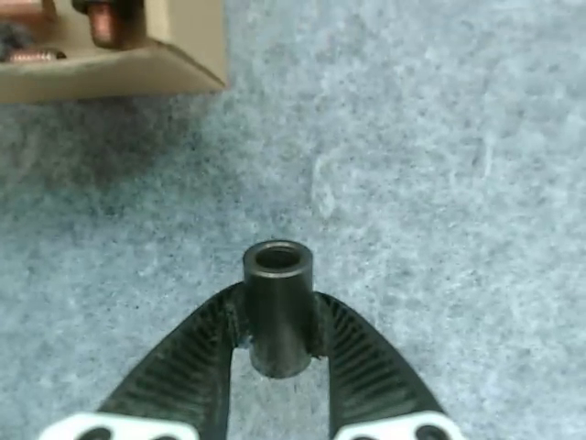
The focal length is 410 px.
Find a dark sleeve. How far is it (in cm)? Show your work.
Pixel: (277, 316)
Endpoints: (273, 239), (290, 376)
Apparent size = sqrt((290 - 273)**2 + (376 - 239)**2) = 138 px
Real size ~ 3.9 cm
Depth = focal length * real size / apparent size = 410 * 3.9 / 138 = 11.6 cm
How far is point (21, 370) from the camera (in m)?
0.16
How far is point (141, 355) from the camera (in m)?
0.16
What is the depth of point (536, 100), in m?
0.13
